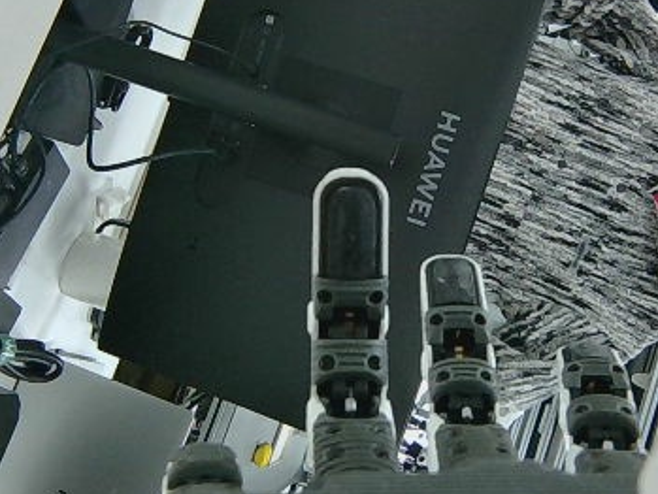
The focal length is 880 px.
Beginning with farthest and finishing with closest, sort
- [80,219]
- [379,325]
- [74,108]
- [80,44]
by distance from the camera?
[80,219] > [74,108] > [80,44] > [379,325]

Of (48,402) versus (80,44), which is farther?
(48,402)

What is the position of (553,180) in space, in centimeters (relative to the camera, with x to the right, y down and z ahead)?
(34.9, -10.4, 133.9)

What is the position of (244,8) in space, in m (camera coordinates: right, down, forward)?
(-0.080, -0.227, 0.836)

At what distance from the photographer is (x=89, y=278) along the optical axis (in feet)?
3.240

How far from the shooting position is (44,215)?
2.857 ft

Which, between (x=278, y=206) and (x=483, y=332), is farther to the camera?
(x=278, y=206)

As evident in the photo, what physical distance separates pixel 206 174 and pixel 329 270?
63.6cm

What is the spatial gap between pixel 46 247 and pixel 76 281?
0.206 ft

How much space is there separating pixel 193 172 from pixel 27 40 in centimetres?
24.6

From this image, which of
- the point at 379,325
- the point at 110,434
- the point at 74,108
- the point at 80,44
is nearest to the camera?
the point at 379,325

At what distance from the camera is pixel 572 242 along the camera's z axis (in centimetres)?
133.9

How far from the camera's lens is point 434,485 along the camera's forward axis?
0.346ft

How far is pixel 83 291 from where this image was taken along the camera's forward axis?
3.267 feet

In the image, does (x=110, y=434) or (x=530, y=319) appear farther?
(x=530, y=319)

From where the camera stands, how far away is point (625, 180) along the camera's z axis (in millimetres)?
1329

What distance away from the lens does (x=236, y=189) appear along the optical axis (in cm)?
82.5

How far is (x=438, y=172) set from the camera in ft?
2.539

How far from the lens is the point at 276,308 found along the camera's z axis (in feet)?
2.653

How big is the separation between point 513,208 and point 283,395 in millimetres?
667

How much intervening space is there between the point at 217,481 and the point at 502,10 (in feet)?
2.210

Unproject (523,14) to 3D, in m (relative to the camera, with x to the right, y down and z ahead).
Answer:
(0.174, -0.209, 0.768)

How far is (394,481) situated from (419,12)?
728 millimetres
